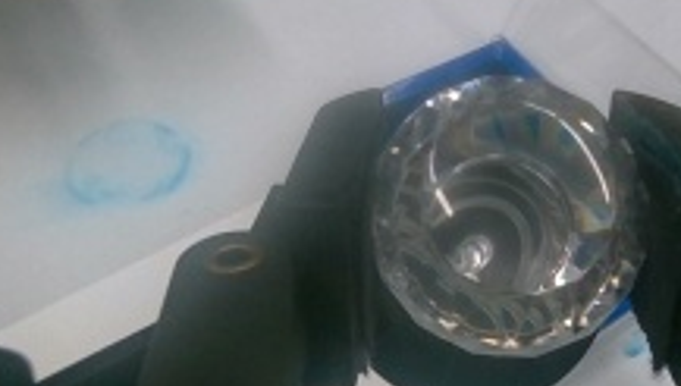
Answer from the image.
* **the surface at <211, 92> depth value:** 12 in.
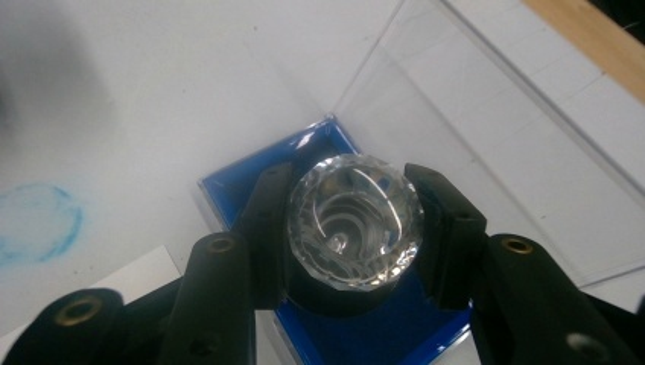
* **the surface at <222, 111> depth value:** 8 in.
